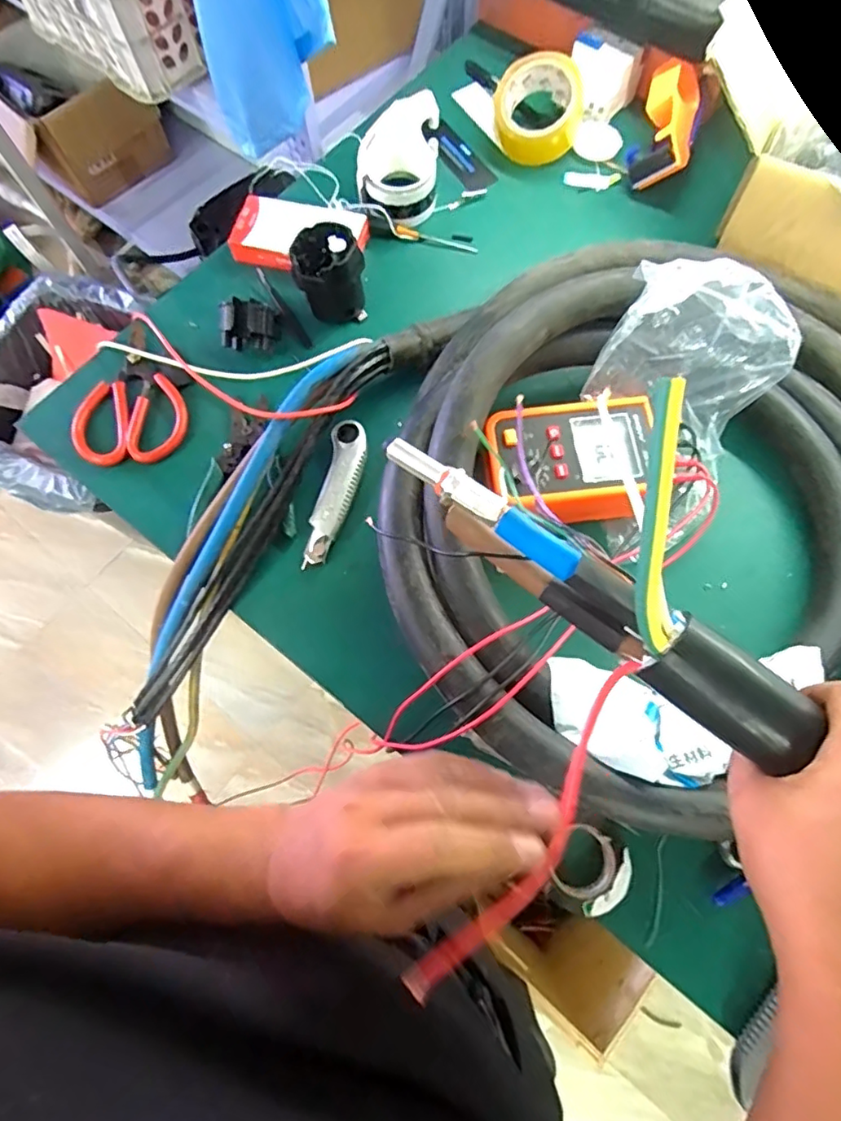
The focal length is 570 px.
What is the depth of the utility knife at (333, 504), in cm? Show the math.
Opposite edges: (355, 421), (317, 565)
True size across the line of sight ≈ 14.6 cm
Size in the image = √((355 − 317)² + (565 − 421)²) = 149 px
Distance = focal length × true size / size in the image = 570 × 14.6 / 149 = 55.9 cm
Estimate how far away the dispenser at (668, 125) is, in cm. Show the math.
Opposite edges: (677, 58), (644, 190)
True size across the line of sight ≈ 15.9 cm
Size in the image = √((677 − 644)² + (190 − 58)²) = 136 px
Distance = focal length × true size / size in the image = 570 × 15.9 / 136 = 66.6 cm
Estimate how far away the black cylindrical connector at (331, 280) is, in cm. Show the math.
Opposite edges: (328, 222), (328, 324)
True size across the line of sight ≈ 11.0 cm
Size in the image = 324 − 222 = 102 px
Distance = focal length × true size / size in the image = 570 × 11.0 / 102 = 61.5 cm
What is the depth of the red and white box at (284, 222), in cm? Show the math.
Opposite edges: (232, 227), (364, 249)
True size across the line of sight ≈ 15.7 cm
Size in the image = √((364 − 232)² + (249 − 227)²) = 134 px
Distance = focal length × true size / size in the image = 570 × 15.7 / 134 = 66.8 cm
